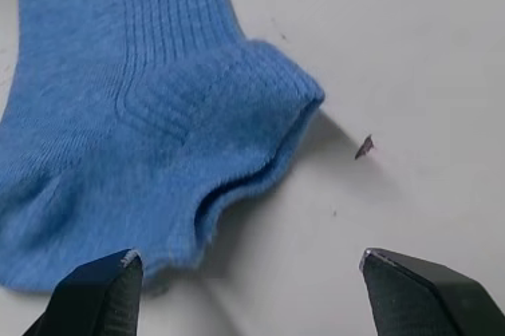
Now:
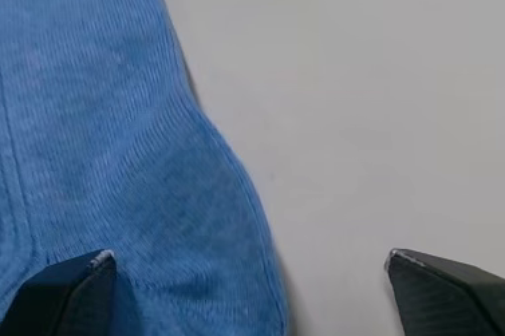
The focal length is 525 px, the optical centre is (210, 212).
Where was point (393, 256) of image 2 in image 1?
on the gripper
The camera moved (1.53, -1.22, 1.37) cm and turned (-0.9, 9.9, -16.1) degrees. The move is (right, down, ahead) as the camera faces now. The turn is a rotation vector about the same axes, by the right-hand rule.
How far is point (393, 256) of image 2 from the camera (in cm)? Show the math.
Same point in image 1: it moves with the camera, so can't triangulate
Estimated depth ≈ 10.4 cm
